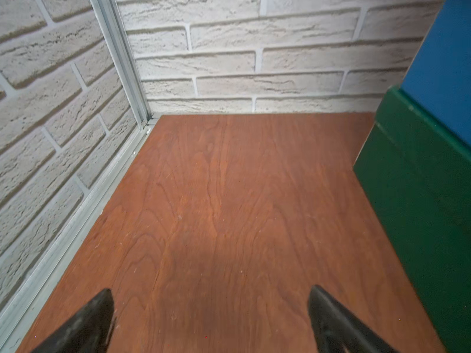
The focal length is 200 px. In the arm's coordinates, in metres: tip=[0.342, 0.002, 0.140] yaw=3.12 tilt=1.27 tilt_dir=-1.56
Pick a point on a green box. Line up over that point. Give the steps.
Green box: at (430, 213)
Going straight down, the gripper lands at: (229, 342)
Error right in the image ≈ 0.197 m
Error up in the image ≈ 0.078 m
Image right, in the arm's axes = (cos(yaw), sin(yaw)) = (cos(3.12), sin(3.12)) = (-1.000, 0.022)
Image up, in the arm's axes = (-sin(yaw), cos(yaw)) = (-0.022, -1.000)
Move = error right × image right + error up × image up = 0.197 × (-1.000, 0.022) + 0.078 × (-0.022, -1.000) = (-0.199, -0.074) m
New position = tip + move = (0.342, 0.002) + (-0.199, -0.074) = (0.143, -0.072) m
Distance to move = √((-0.199)² + (-0.074)²) = 0.212 m
Already lined up (within 0.02 m)? 0.212 ≥ 0.02, so no
